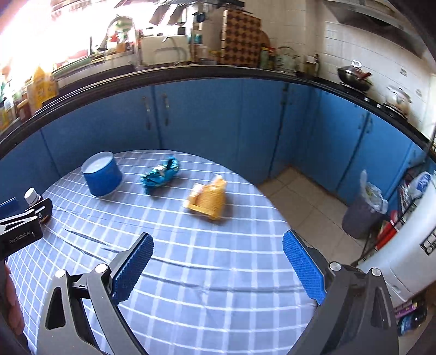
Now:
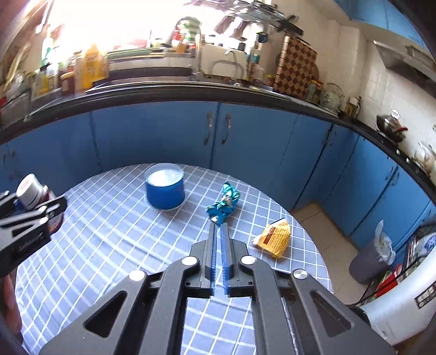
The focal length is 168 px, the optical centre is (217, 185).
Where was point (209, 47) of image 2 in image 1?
[148, 39]
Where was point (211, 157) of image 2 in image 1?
[159, 140]
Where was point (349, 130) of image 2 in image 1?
[308, 87]
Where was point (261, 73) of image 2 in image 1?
[206, 51]
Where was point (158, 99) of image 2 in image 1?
[94, 99]
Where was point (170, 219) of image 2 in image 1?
[107, 202]
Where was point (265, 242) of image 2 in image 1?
[195, 203]
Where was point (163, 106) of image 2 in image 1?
[100, 104]
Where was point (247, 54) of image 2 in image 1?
[188, 36]
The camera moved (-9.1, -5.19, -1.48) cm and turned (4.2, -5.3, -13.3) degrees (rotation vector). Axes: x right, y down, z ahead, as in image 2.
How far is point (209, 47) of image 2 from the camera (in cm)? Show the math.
In image 1: (148, 39)
Lens distortion: too large to triangulate
Depth ≈ 67.7 cm
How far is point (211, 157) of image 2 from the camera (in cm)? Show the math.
In image 1: (159, 140)
Lens distortion: too large to triangulate
Depth ≈ 58.4 cm
